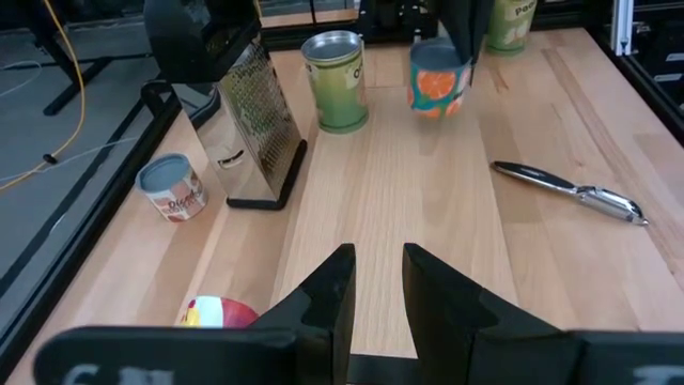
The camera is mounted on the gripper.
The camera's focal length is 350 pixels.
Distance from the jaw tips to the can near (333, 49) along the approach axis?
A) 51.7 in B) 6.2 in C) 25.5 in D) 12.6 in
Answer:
D)
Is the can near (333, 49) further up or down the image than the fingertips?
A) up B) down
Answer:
A)
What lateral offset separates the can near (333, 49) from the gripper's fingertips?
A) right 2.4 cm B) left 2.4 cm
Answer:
B)
